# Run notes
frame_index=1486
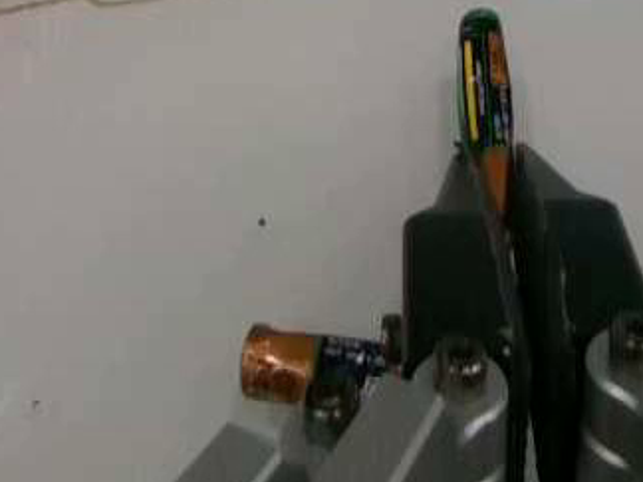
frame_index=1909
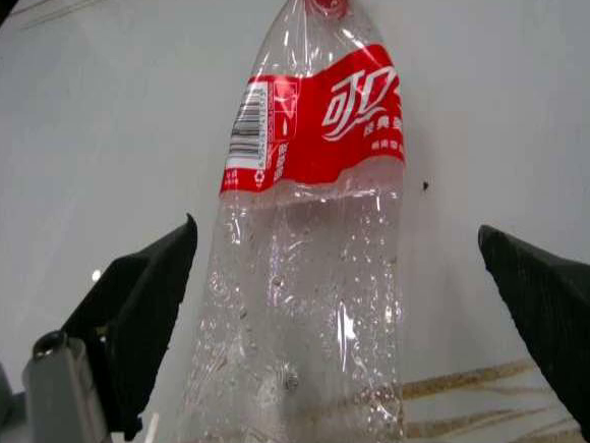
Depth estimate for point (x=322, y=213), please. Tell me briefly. Roughly 157 millimetres from the viewpoint.
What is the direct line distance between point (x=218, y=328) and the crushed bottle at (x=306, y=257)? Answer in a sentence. My estimate is 49 millimetres.
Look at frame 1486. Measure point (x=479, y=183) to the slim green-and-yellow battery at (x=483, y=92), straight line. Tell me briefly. Around 21 millimetres, point to point.
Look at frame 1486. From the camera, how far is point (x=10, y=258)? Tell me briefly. About 142 millimetres from the camera.
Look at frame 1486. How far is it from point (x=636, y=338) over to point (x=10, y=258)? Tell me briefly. Best guess: 120 millimetres.
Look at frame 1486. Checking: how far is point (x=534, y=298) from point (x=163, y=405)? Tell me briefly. roughly 66 millimetres
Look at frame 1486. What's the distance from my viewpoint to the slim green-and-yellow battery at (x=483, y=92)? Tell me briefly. Maybe 131 millimetres.
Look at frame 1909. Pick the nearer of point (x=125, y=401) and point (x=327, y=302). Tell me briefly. Point (x=125, y=401).
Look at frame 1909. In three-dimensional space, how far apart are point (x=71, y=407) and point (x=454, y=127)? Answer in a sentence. It's about 159 millimetres.
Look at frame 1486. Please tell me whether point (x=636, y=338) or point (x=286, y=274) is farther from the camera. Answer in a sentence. The farther one is point (x=286, y=274).
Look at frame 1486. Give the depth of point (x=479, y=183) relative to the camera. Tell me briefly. Looks like 118 millimetres.
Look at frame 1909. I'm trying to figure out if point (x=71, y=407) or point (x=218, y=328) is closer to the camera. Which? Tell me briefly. Point (x=71, y=407), by the look of it.
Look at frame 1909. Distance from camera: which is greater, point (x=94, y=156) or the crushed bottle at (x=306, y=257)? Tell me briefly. Probably point (x=94, y=156).
